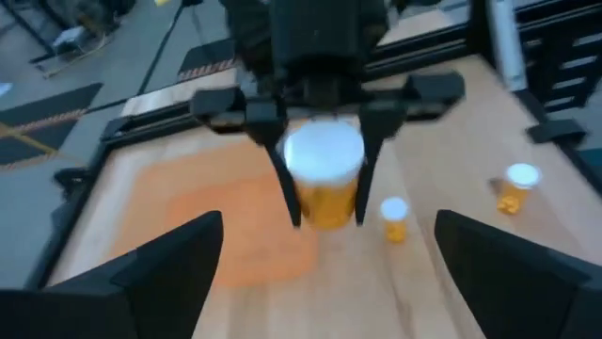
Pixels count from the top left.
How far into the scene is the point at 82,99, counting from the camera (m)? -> Close to 2.945m.
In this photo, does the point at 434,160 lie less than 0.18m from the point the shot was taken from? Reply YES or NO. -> NO.
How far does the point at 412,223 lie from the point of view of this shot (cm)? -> I'd say 35.8cm.
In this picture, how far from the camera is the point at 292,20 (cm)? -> Approximately 14.8cm.
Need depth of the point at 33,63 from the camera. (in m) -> Depth: 3.950m.
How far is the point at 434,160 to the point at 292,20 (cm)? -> Close to 31.8cm.
